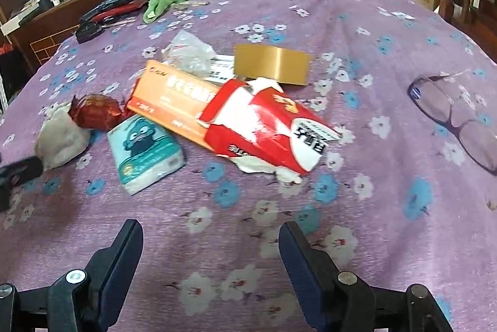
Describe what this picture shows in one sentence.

A black two-fingered gripper faces a small pile of colorful packets and wrappers on a purple floral cloth, with a pair of glasses off to the right.

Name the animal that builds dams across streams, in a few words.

The beaver

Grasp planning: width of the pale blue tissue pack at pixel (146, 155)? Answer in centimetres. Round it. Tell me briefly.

The breadth of the pale blue tissue pack at pixel (146, 155) is about 5 cm.

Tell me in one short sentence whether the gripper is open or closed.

The gripper is open.

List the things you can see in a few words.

Glasses, wrappers, packets, an orange box, a floral cloth

